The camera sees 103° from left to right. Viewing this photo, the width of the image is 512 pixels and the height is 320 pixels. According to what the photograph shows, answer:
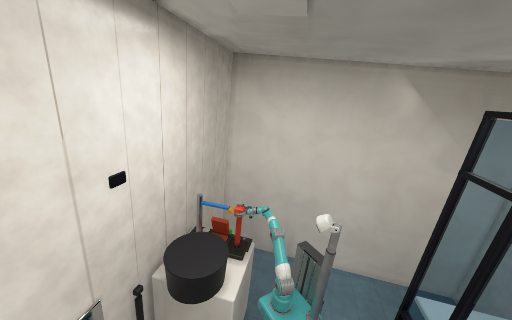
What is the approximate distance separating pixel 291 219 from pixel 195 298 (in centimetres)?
172.6

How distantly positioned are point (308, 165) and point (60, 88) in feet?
7.476

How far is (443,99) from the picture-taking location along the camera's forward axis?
2056 mm

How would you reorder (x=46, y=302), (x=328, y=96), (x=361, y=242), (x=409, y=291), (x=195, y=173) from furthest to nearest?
(x=361, y=242) > (x=328, y=96) > (x=195, y=173) > (x=409, y=291) > (x=46, y=302)

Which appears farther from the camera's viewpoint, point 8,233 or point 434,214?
point 434,214

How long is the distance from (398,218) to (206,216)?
7.556ft

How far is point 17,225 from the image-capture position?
2.369 feet

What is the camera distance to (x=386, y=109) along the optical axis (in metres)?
2.193

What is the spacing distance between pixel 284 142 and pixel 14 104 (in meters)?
2.191

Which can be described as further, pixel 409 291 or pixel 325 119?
pixel 325 119

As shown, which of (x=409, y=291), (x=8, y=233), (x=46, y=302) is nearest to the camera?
(x=8, y=233)

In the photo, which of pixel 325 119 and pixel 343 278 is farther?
pixel 343 278

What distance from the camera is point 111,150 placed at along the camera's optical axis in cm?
103.8

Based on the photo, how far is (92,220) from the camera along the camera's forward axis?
100.0cm

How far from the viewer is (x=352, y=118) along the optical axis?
2.292m

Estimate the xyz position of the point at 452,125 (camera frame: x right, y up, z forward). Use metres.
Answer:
(2.002, 0.352, 2.099)

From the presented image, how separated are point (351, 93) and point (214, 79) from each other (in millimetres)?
1456

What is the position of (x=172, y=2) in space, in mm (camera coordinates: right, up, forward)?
(-456, 861, 1126)

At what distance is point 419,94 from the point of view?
209.0cm

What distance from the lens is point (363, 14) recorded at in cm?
101.3

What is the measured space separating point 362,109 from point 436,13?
54.08 inches

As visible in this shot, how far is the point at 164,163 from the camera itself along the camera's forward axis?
1.478 metres

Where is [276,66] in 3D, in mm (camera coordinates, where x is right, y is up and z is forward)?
(231, 1053, 2320)
